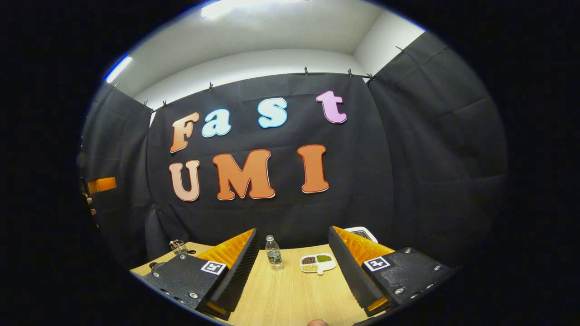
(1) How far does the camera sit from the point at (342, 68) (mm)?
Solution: 1081 mm, roughly.
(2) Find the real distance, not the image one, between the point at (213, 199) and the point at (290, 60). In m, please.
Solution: Somewhere around 1.449 m.
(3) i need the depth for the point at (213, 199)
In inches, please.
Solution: I'd say 31.3 in.
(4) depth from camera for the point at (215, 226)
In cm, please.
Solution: It's roughly 78.1 cm from the lens.
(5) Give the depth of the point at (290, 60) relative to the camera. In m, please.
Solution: Depth: 1.006 m.
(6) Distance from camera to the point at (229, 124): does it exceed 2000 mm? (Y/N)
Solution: N
